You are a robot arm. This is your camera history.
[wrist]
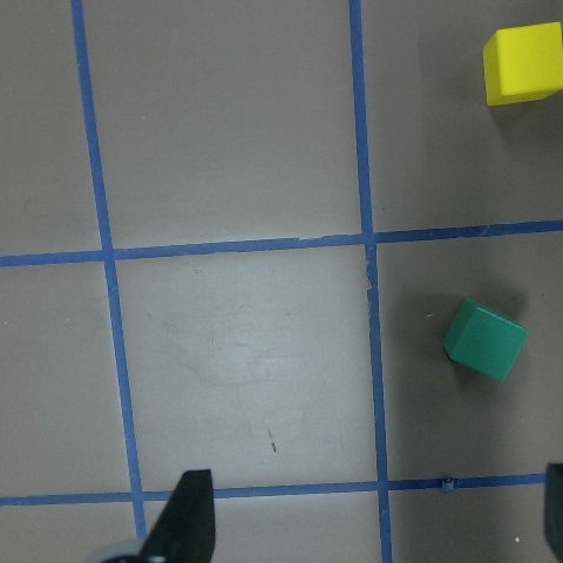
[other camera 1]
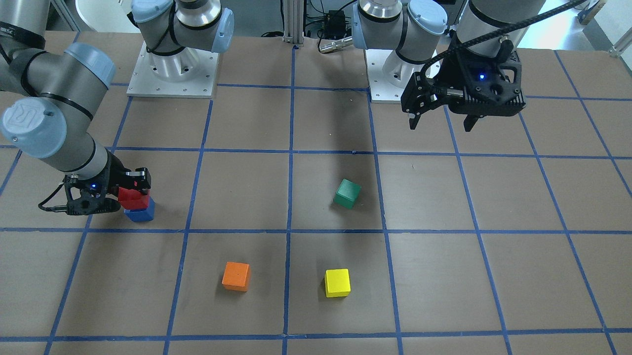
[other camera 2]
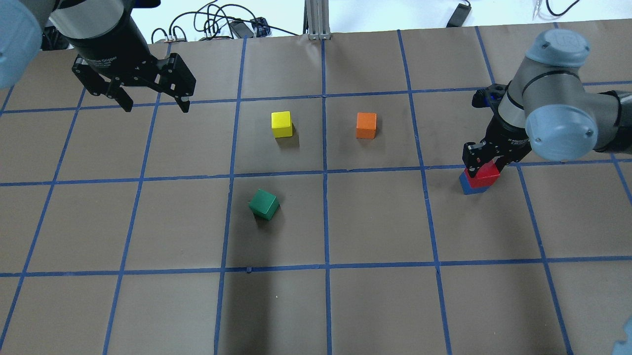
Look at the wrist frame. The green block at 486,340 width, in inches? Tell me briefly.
Measured across, the green block at 486,340 comes to 3 inches.
